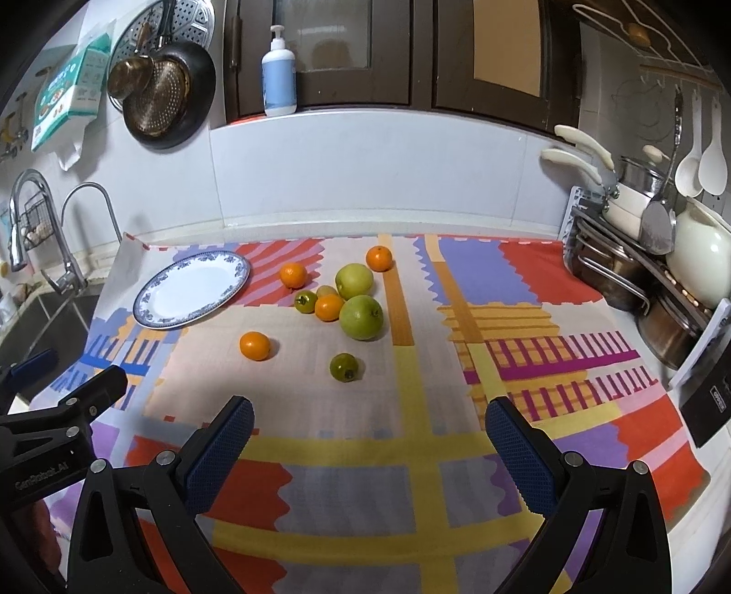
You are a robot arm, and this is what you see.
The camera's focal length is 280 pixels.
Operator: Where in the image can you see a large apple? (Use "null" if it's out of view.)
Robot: x=361, y=316
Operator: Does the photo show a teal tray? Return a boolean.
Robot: false
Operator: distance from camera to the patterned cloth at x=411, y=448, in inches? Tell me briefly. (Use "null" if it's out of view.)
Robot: Roughly 8.6 inches.
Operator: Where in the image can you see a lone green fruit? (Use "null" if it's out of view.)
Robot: x=344, y=367
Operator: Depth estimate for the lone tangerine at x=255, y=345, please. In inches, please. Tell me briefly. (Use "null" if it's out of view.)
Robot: Estimated at 10.9 inches.
